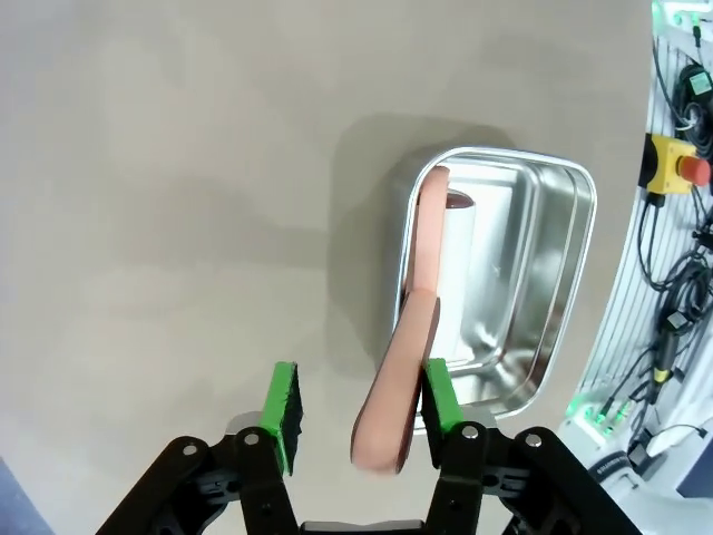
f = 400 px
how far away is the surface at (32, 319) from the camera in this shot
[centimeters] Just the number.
21.6
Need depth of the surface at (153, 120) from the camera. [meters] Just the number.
0.194
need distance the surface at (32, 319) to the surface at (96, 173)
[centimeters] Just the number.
11.7
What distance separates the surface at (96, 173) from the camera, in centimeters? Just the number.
19.6
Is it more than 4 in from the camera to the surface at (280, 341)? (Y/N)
Y.
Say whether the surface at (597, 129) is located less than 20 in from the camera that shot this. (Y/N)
Y.
